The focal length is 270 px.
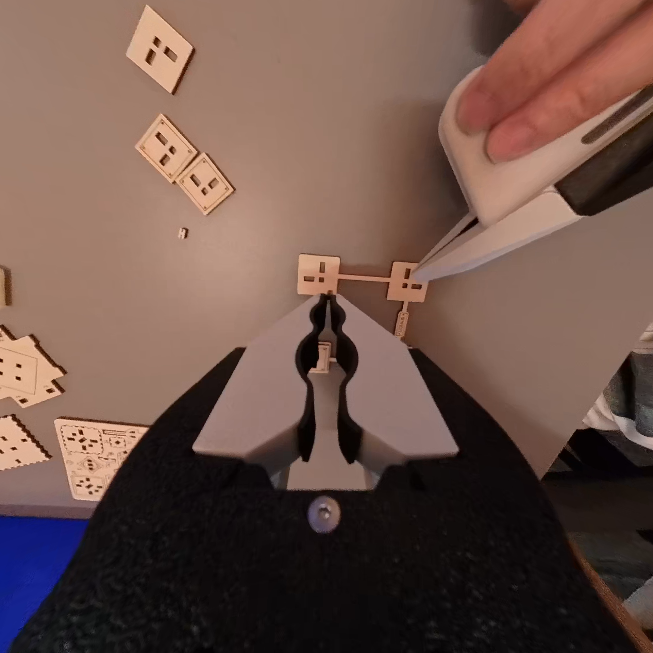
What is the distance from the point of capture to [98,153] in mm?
145

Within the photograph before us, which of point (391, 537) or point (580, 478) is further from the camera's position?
point (580, 478)

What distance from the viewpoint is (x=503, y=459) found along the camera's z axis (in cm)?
6.3

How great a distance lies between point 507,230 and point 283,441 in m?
0.11

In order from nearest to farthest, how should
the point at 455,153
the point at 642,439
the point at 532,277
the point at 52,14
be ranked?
the point at 455,153 → the point at 52,14 → the point at 532,277 → the point at 642,439

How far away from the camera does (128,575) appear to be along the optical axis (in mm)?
43

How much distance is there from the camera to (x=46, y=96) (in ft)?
0.44

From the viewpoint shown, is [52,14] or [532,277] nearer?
[52,14]

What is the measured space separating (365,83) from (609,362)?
0.855 feet

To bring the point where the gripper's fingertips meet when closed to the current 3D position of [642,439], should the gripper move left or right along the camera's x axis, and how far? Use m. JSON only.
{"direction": "right", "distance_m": 0.311}

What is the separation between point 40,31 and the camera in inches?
4.93

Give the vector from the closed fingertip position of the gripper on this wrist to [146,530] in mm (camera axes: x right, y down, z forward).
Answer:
(-33, 52, -102)

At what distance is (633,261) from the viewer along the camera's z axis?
0.18 m

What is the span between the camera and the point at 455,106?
0.311 ft

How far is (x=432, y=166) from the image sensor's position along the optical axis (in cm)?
15.4

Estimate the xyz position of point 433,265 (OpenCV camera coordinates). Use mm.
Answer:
(51, -29, 129)

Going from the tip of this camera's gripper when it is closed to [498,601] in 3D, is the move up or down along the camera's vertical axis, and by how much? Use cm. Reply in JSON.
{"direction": "down", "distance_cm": 5.5}

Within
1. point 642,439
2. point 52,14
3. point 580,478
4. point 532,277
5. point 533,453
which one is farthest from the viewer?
point 580,478

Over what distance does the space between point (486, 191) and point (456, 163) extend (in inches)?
0.62

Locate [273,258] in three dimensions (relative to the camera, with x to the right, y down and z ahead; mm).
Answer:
(-33, -42, 170)

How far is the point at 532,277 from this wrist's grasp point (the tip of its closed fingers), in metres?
0.14

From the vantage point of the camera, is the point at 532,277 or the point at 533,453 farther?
the point at 533,453

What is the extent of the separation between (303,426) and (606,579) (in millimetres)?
2989

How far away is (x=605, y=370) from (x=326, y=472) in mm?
241

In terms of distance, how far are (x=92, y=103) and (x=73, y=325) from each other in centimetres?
12.9

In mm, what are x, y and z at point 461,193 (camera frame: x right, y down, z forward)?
(79, -78, 161)

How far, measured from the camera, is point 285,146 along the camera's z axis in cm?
14.7
